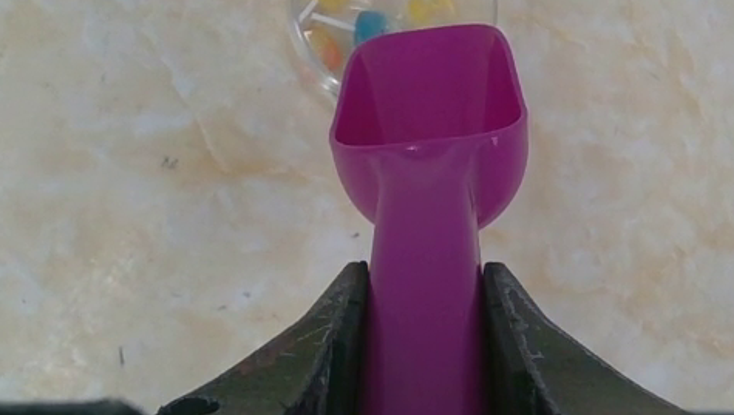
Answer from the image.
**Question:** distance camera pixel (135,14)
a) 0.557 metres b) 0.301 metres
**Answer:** b)

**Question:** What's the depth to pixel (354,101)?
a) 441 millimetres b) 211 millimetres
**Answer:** b)

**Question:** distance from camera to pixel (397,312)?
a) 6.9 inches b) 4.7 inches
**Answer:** b)

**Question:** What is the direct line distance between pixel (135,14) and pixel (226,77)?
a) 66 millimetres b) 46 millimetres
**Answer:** b)

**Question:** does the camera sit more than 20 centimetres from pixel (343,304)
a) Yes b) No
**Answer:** b)

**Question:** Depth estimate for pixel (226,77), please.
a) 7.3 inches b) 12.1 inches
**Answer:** b)

